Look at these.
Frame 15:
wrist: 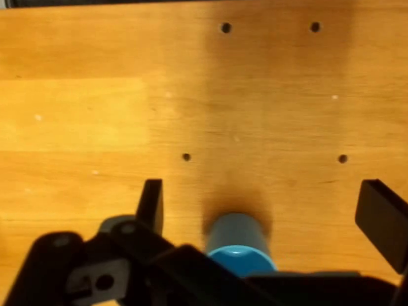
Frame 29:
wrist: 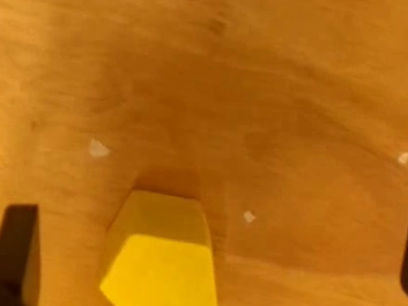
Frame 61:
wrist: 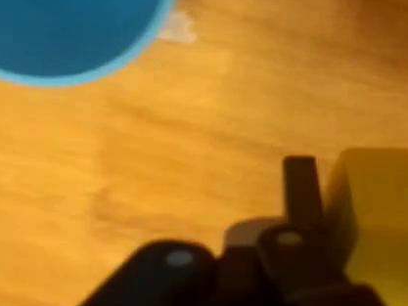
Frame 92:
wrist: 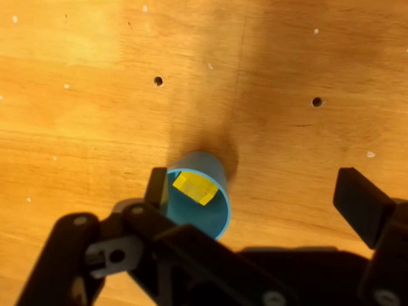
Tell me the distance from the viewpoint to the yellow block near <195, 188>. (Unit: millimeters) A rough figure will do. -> I'd estimate 302 millimeters.
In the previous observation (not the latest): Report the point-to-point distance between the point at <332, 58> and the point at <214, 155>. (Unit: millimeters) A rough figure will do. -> Close to 64 millimeters.
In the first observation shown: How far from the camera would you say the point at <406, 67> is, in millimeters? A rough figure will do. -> Maybe 340 millimeters.
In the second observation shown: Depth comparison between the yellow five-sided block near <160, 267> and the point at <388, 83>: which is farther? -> It would be the point at <388, 83>.
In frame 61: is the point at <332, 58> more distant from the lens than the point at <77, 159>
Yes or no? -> no
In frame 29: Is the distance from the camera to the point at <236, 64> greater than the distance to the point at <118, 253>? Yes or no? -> yes
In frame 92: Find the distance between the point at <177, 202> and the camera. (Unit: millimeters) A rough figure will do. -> The depth is 325 millimeters.
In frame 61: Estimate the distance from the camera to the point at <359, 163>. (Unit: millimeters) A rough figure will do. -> Depth: 160 millimeters.
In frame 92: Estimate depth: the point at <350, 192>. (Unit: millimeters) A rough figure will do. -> 149 millimeters from the camera.
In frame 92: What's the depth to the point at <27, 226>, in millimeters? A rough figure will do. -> Around 412 millimeters.
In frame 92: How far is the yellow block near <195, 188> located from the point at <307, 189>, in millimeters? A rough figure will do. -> Estimated: 123 millimeters.
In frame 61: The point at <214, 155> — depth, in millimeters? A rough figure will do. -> It's roughly 289 millimeters from the lens.
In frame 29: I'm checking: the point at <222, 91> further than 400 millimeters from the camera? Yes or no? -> no
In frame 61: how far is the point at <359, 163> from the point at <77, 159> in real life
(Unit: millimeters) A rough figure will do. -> About 169 millimeters apart.
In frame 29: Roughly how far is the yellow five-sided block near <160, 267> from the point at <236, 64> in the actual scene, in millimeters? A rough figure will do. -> Around 78 millimeters, point to point.
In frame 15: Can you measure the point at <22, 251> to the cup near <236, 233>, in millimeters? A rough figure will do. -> Around 271 millimeters, point to point.
